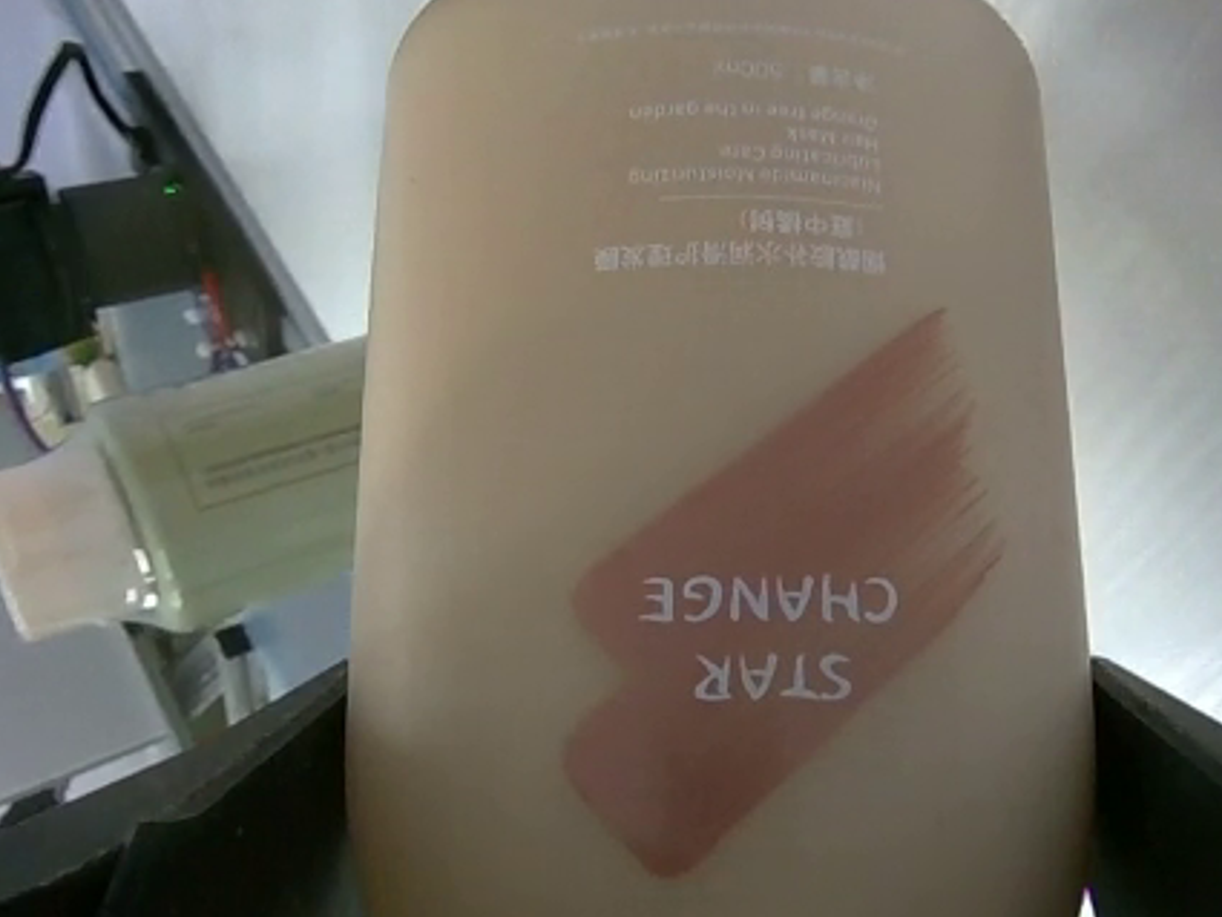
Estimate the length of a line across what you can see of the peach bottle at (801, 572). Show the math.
Actual size ≈ 7.7 cm
Edges: (357, 572), (1079, 572)
Apparent size = 1079 − 357 = 722 px
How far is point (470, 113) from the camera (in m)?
0.120
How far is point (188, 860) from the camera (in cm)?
9.3
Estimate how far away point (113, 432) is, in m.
0.295
